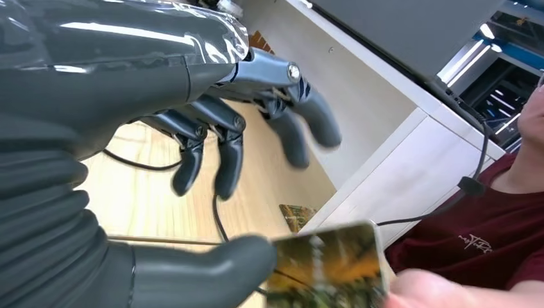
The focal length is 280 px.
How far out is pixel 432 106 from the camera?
282mm

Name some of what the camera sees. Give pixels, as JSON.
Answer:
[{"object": "card", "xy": [326, 267]}]
